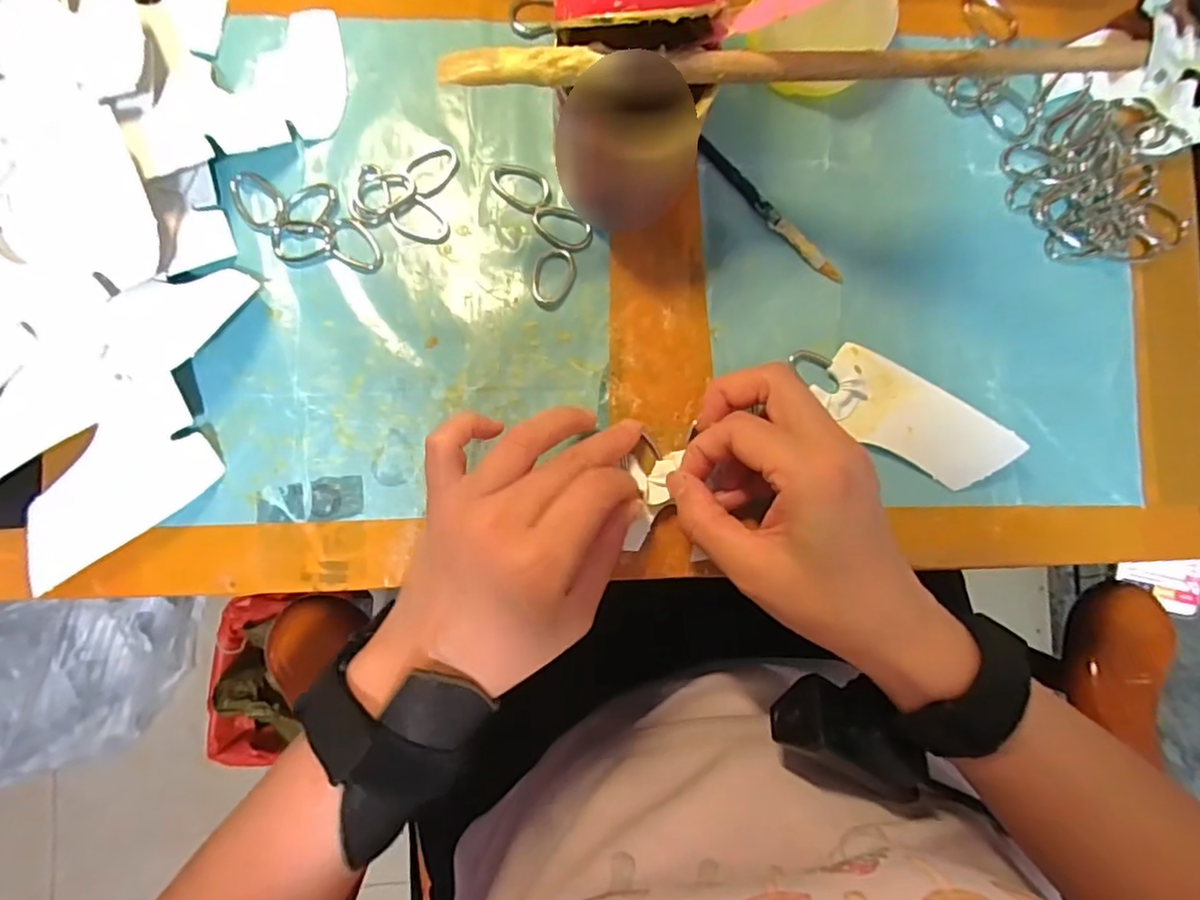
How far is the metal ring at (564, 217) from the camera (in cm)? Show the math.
Edges: (537, 209), (585, 248)
Physical size ~ 3.1 cm
Apparent size = sqrt((585 - 537)**2 + (248 - 209)**2) = 62 px
Focal length ~ 580 px
Distance from the camera = focal length * physical size / apparent size = 580 * 3.1 / 62 = 29.0 cm
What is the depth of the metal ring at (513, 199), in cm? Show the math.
Edges: (491, 169), (549, 204)
Physical size ~ 3.3 cm
Apparent size = sqrt((549 - 491)**2 + (204 - 169)**2) = 68 px
Distance from the camera = focal length * physical size / apparent size = 580 * 3.3 / 68 = 28.1 cm
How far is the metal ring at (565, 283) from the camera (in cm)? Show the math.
Edges: (553, 249), (553, 311)
Physical size ~ 3.0 cm
Apparent size = 311 - 249 = 62 px
Distance from the camera = focal length * physical size / apparent size = 580 * 3.0 / 62 = 28.1 cm
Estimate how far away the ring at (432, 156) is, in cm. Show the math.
Edges: (409, 177), (456, 152)
Physical size ~ 2.6 cm
Apparent size = sqrt((456 - 409)**2 + (177 - 152)**2) = 53 px
Distance from the camera = focal length * physical size / apparent size = 580 * 2.6 / 53 = 28.5 cm
